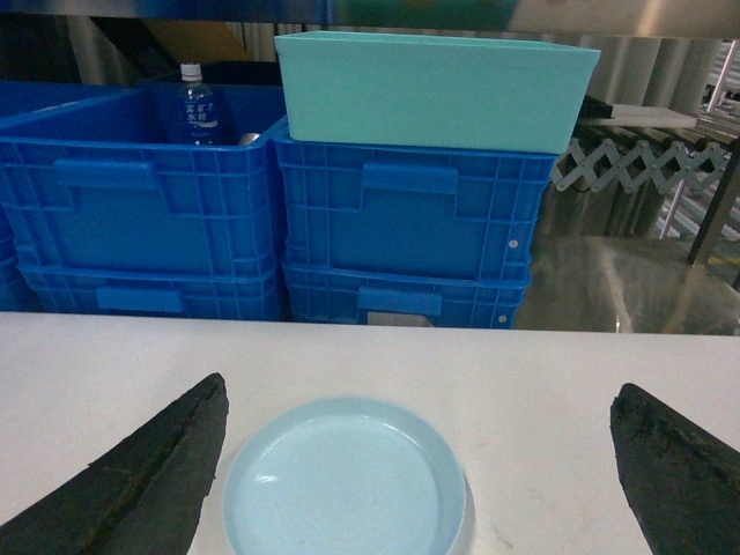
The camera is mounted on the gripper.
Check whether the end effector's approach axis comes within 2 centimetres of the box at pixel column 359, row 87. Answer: nope
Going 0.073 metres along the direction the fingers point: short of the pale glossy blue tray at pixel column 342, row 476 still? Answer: yep
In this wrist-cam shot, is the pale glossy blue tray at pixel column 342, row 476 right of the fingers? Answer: nope
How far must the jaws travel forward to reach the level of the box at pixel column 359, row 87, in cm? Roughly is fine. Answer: 42 centimetres
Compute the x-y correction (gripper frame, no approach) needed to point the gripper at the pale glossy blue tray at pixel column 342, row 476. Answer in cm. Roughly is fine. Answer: left by 4 centimetres and down by 25 centimetres
